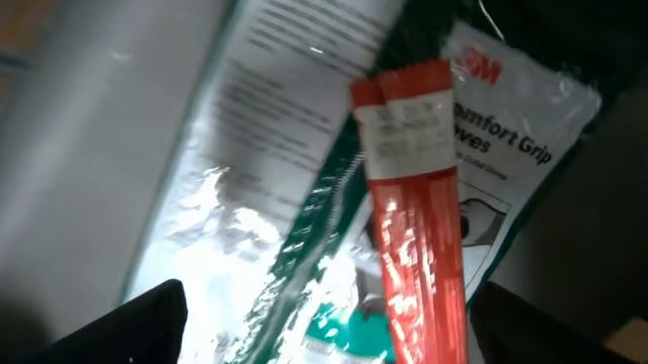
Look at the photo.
To grasp the glove packet located at 516,142, the jaws have to slide right.
The lateral and vertical move bringing the gripper in line with the long red packet located at 415,202 is 31 mm to the right and 18 mm up.
Along the tool axis, the long red packet located at 415,202 sits beyond the tool tip by 25 mm.
